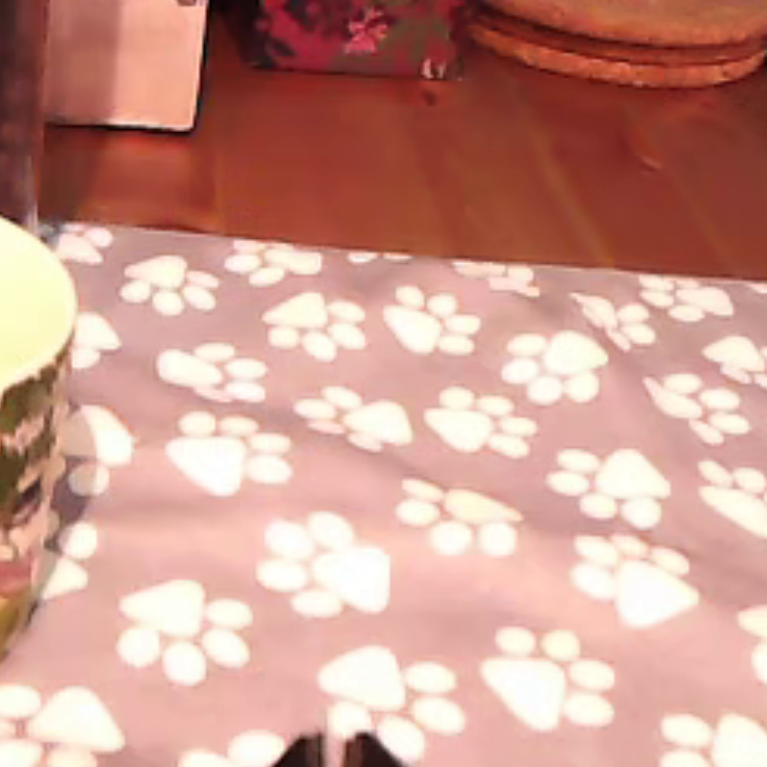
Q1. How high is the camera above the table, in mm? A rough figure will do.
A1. It's 216mm up.

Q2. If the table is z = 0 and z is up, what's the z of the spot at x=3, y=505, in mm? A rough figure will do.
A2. Its height is 47mm.

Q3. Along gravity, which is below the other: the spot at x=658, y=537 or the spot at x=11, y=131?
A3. It's the spot at x=658, y=537.

